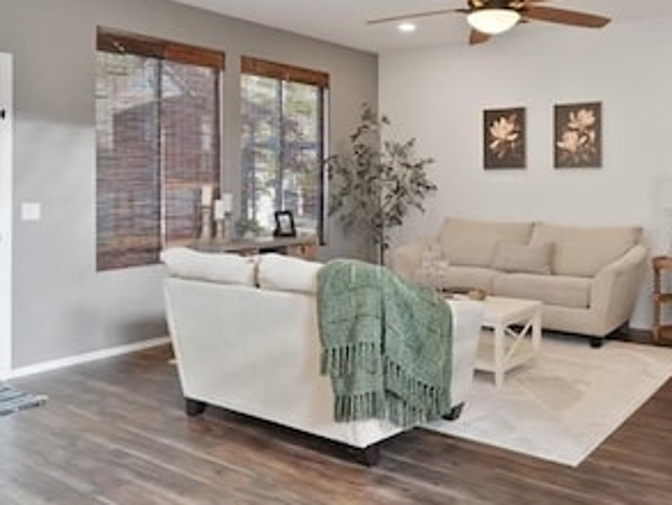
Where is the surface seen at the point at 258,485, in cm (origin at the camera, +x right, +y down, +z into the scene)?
(-32, 101, 317)

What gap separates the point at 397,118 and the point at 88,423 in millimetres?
4843

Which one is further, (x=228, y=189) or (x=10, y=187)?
(x=228, y=189)

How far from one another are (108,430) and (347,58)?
16.0ft

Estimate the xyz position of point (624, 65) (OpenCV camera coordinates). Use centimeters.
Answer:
(272, -176, 590)

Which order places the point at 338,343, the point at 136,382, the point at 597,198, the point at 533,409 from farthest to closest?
1. the point at 597,198
2. the point at 136,382
3. the point at 533,409
4. the point at 338,343

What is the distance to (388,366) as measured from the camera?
3.21 meters

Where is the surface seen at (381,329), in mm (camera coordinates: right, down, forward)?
(230, 343, 3159)

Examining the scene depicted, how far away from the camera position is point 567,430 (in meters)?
3.58

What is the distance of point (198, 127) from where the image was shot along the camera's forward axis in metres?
5.99

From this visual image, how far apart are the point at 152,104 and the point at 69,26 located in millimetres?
847

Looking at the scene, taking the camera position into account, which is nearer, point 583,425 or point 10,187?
point 583,425

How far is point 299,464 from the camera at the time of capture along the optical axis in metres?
3.37

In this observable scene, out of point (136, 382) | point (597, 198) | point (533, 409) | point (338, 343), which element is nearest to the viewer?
point (338, 343)

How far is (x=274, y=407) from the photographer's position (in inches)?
143

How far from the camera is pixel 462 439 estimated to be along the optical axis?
355cm

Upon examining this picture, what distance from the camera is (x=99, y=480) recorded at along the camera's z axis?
3.30m

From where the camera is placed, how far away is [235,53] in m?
6.23

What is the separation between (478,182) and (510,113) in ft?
2.67

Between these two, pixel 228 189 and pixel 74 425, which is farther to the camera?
pixel 228 189

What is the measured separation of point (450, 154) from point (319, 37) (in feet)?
6.15

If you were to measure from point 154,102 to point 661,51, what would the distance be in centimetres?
446

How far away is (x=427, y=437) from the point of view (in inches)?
143
